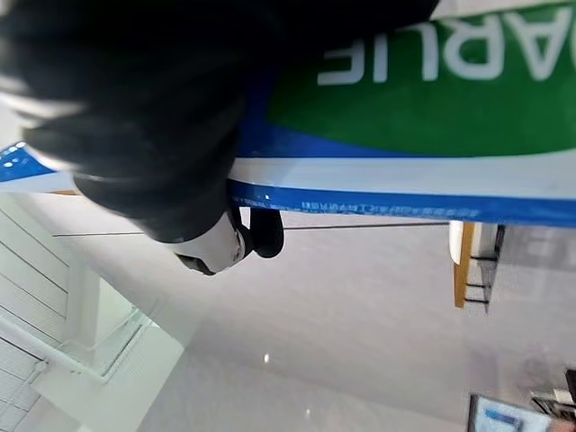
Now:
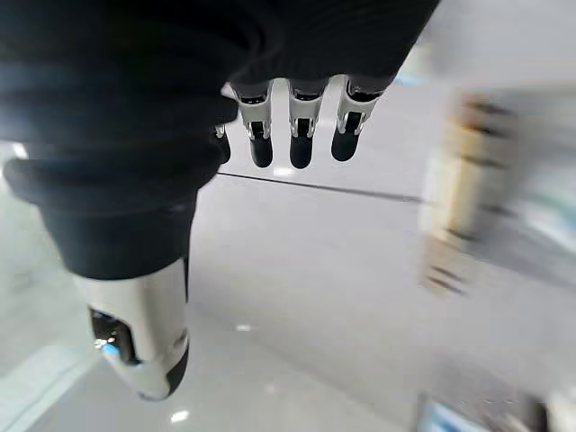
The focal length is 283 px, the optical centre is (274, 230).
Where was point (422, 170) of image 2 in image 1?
hidden
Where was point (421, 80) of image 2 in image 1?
hidden
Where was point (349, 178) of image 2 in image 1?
hidden
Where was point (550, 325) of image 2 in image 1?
out of view
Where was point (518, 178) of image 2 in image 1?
hidden
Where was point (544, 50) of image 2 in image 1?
hidden
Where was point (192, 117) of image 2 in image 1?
on the gripper
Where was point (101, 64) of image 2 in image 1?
on the gripper
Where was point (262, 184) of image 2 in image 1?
hidden
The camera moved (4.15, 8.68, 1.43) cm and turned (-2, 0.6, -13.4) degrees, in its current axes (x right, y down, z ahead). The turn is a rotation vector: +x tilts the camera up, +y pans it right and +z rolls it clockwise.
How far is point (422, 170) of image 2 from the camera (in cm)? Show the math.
In image 1: hidden, so can't triangulate
Depth ≈ 50.8 cm
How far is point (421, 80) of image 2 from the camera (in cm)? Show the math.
In image 1: hidden, so can't triangulate
Depth ≈ 42.9 cm
